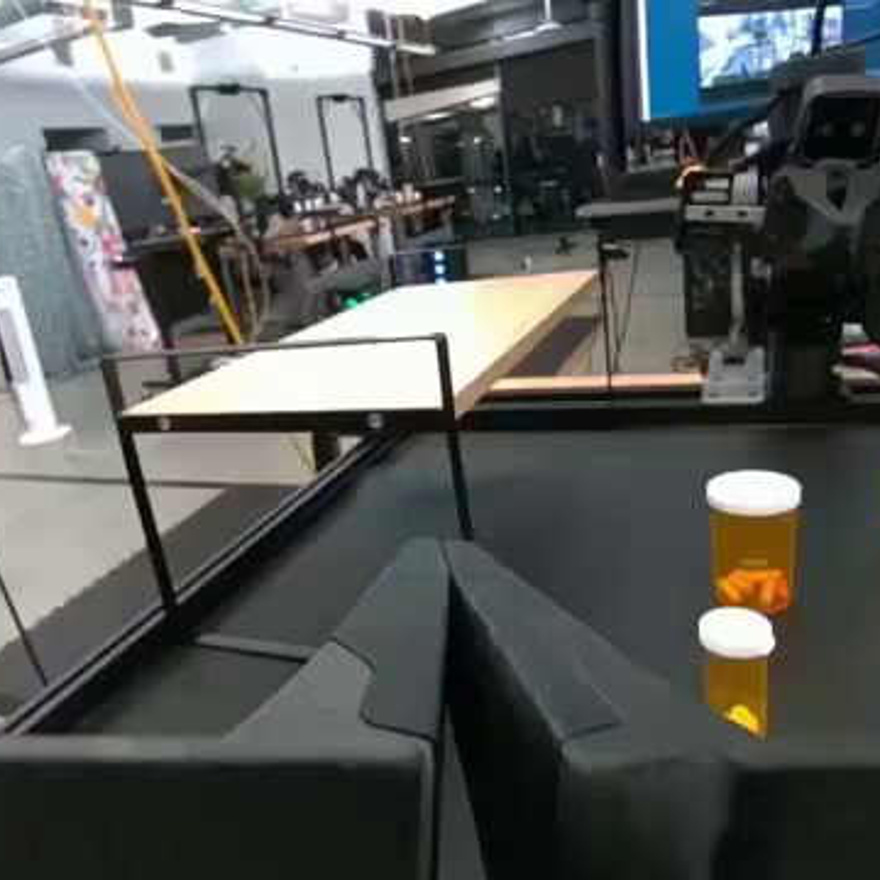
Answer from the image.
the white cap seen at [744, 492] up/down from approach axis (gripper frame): down 4.3 inches
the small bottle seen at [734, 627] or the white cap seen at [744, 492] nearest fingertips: small bottle
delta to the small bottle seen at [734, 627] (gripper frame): right 5.4 inches, down 4.7 inches and forward 6.9 inches
